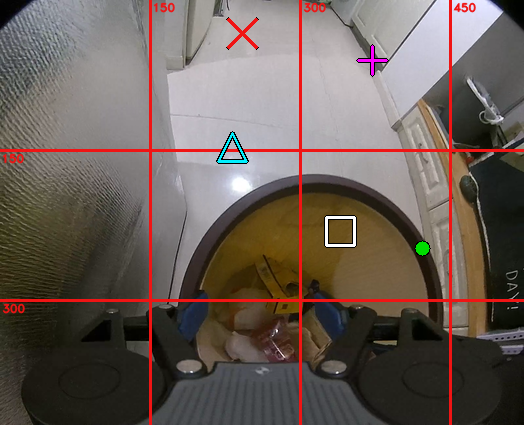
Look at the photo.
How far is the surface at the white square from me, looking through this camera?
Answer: ~27.1 centimeters
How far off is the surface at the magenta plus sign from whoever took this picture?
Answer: ~118.6 centimeters
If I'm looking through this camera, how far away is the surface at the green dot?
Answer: ~20.5 centimeters
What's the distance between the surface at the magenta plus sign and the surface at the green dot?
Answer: ~165.8 centimeters
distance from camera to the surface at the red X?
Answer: ~102.3 centimeters
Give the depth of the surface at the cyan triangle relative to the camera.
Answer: ~78.0 centimeters
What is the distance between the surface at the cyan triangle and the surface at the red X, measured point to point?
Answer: ~89.2 centimeters
